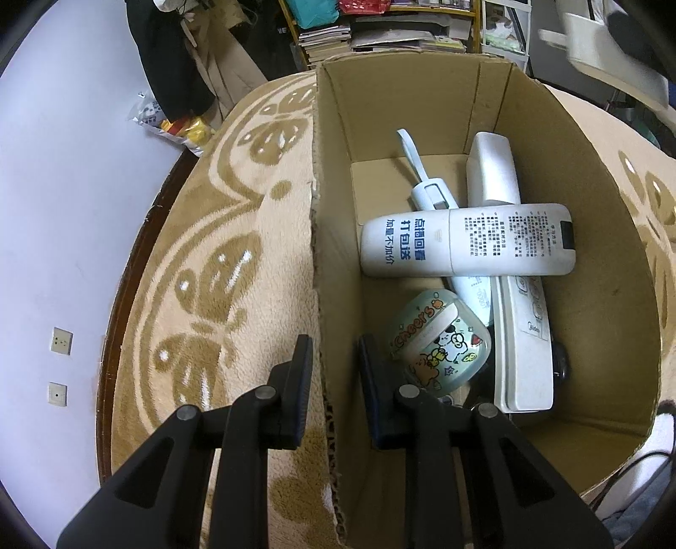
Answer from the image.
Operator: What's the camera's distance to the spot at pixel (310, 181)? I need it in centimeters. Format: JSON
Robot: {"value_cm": 24.4}
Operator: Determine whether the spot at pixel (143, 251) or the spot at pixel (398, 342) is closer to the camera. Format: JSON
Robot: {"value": "spot at pixel (398, 342)"}
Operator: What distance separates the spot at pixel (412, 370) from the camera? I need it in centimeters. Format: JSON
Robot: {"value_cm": 13.4}
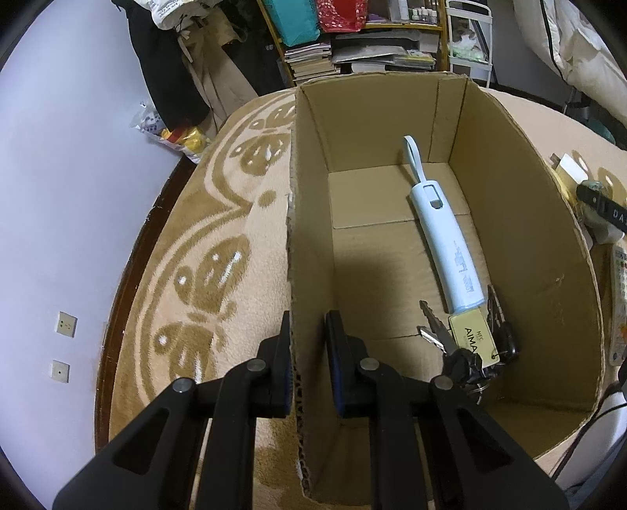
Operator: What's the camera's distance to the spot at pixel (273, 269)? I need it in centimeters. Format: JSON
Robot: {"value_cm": 22.8}
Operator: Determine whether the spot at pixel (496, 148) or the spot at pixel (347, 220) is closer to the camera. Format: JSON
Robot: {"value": "spot at pixel (496, 148)"}
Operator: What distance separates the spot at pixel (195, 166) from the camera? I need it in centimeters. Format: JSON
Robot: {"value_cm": 111.8}
